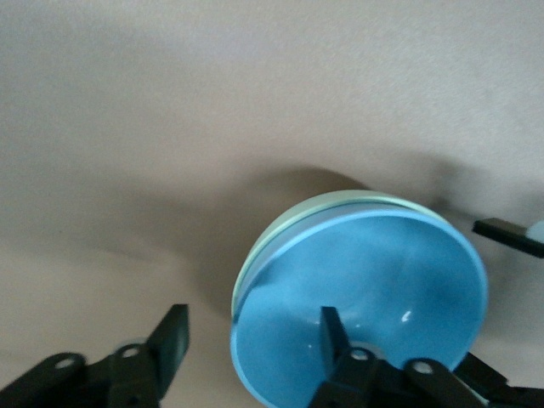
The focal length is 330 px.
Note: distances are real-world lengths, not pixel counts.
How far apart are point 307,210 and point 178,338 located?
0.265ft

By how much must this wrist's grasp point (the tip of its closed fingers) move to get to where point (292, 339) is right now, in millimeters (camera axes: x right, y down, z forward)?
(22, 22, 45)

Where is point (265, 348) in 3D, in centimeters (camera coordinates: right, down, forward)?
(-0.5, 8.2, 19.1)

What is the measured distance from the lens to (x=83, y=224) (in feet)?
0.689

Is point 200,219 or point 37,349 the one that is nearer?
point 200,219

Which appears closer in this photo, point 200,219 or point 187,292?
point 200,219

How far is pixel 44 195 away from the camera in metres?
0.202

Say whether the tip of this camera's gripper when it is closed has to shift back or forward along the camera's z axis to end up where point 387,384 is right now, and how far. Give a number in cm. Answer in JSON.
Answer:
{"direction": "back", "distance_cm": 6.0}

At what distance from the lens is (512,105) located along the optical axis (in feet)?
0.627

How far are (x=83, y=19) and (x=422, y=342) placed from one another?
255 mm

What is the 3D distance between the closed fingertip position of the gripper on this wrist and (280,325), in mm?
48

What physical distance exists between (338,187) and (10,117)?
0.636ft

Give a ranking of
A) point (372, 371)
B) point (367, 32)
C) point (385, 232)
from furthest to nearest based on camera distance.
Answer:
1. point (385, 232)
2. point (367, 32)
3. point (372, 371)

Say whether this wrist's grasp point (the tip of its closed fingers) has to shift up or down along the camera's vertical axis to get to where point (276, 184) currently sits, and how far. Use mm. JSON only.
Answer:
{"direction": "up", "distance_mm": 76}

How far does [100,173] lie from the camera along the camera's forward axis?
198mm

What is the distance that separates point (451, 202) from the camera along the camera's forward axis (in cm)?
21.4

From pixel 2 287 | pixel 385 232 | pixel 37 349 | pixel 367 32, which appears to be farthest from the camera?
pixel 37 349

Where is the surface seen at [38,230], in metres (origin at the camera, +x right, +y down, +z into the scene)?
(-0.152, 0.015, 0.210)

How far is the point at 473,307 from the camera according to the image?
6.55 inches

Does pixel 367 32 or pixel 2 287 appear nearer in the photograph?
pixel 367 32

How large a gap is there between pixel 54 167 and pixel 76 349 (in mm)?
144

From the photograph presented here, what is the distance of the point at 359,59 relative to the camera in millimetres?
179

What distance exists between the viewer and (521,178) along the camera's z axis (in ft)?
0.686

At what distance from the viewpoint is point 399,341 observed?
20.2 centimetres

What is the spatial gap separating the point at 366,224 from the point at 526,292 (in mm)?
149

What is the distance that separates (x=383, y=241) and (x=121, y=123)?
171 mm

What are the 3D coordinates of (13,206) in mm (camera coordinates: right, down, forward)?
(-163, -1, 203)
